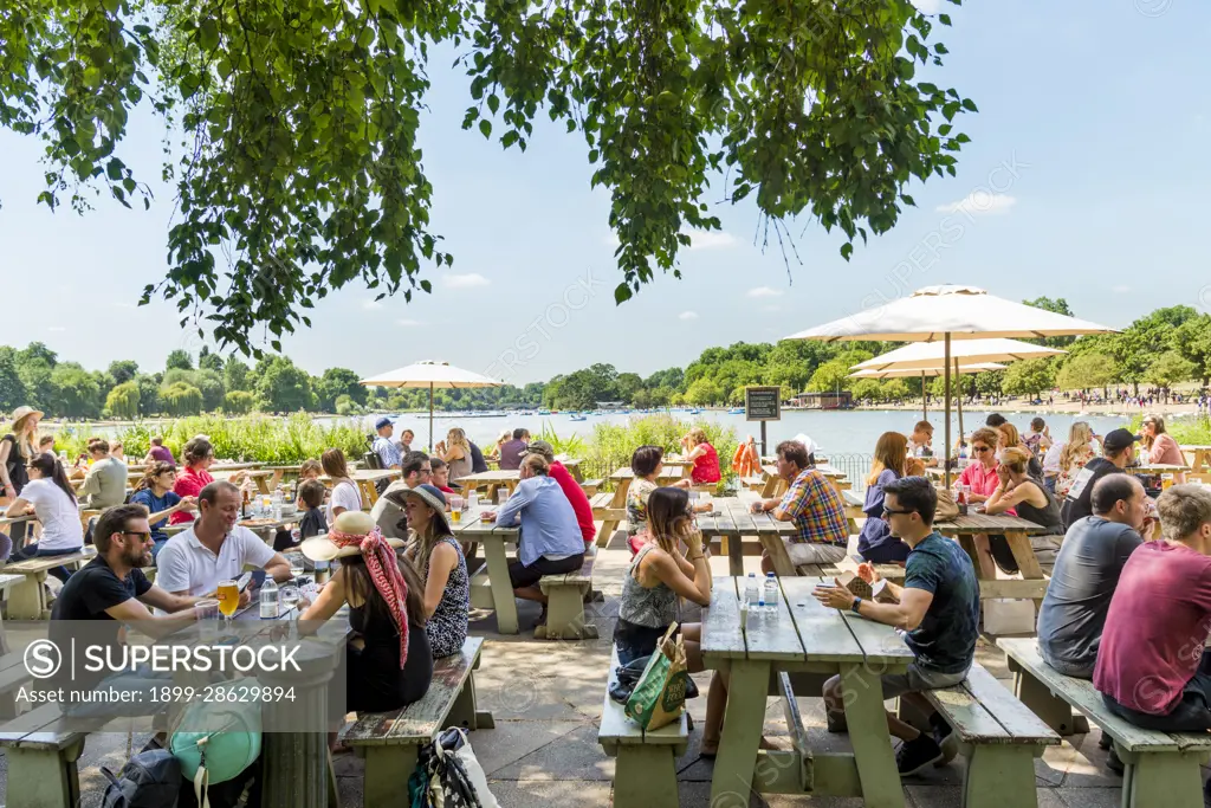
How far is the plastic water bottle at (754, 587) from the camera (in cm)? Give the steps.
Edges: (749, 572), (756, 606)
Actual span ≈ 15.0 cm
Span in pixels = √((756 − 749)² + (606 − 572)²) = 35 px
Focal length ≈ 790 px
Depth = focal length × actual span ÷ span in pixels = 790 × 15.0 ÷ 35 = 338.6 cm
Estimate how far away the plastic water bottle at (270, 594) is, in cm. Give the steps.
Edges: (268, 575), (269, 618)
Actual span ≈ 18.1 cm
Span in pixels = √((269 − 268)² + (618 − 575)²) = 43 px
Depth = focal length × actual span ÷ span in pixels = 790 × 18.1 ÷ 43 = 332.5 cm
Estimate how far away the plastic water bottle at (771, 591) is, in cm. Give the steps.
Edges: (772, 572), (770, 611)
Actual span ≈ 16.2 cm
Span in pixels = √((772 − 770)² + (611 − 572)²) = 39 px
Depth = focal length × actual span ÷ span in pixels = 790 × 16.2 ÷ 39 = 328.2 cm
